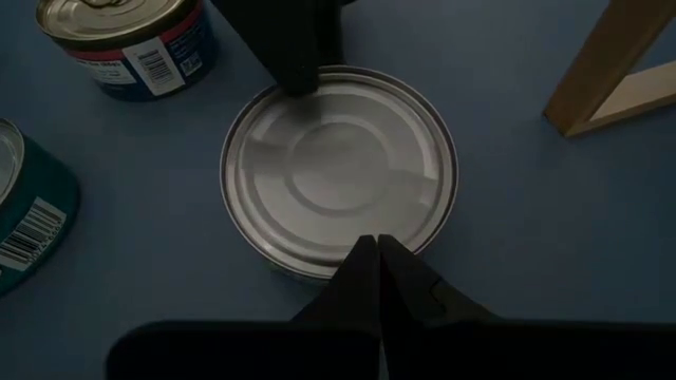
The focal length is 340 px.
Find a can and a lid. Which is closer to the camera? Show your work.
Can: pixel (142, 42), depth ≈ 17.9 cm
Lid: pixel (339, 167), depth ≈ 13.4 cm
Compare the depths: 13.4 < 17.9
Answer: lid
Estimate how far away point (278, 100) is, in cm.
13.7
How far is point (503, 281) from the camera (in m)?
0.144
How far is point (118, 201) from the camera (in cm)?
17.2
